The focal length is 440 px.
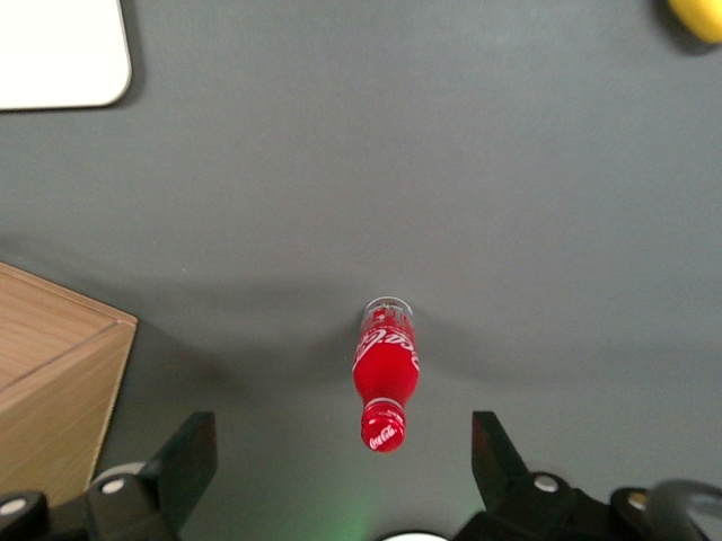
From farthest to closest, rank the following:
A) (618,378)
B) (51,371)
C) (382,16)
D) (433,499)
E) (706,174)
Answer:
(433,499) → (618,378) → (706,174) → (382,16) → (51,371)

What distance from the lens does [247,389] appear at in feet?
1.553

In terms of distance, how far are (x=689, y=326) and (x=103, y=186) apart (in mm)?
600

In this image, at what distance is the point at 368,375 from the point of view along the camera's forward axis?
313 millimetres

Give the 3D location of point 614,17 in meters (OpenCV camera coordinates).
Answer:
(0.210, -0.215, 0.364)

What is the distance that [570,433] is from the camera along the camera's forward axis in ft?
1.557

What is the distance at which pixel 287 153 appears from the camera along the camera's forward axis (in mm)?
404

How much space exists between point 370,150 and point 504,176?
127mm

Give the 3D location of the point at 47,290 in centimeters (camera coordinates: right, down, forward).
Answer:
(-32.0, 1.9, 43.2)

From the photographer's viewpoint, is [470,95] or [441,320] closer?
[470,95]

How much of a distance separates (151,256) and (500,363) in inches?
14.72

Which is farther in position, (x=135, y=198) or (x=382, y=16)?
(x=135, y=198)

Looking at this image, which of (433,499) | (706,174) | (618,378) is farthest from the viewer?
(433,499)

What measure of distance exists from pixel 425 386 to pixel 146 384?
307 mm

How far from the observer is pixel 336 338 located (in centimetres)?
45.3

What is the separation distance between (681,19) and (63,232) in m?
0.594

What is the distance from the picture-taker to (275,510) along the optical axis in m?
0.517

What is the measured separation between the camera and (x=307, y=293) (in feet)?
1.446

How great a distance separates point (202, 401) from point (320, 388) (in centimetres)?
13.4

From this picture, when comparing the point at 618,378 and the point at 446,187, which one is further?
the point at 618,378

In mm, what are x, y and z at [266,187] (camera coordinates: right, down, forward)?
(-95, -79, 413)

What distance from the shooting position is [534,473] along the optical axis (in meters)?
0.097

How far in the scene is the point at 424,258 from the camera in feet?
1.398
